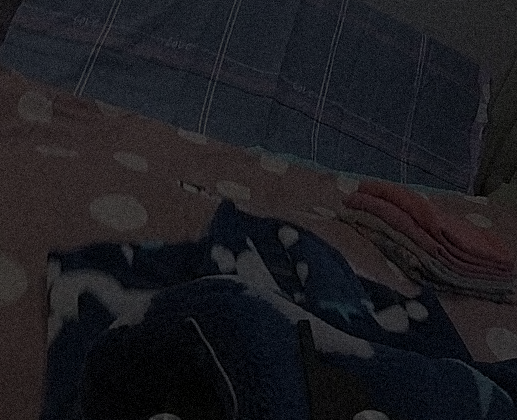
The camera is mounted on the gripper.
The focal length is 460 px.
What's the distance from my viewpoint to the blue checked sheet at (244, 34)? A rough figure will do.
116 centimeters
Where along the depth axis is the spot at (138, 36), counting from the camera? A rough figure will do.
107 centimeters
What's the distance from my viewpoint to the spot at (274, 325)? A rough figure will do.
10 centimeters
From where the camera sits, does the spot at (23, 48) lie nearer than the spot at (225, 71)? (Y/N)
Y
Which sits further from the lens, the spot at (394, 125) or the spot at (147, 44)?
the spot at (394, 125)
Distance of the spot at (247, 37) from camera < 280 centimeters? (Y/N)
Y
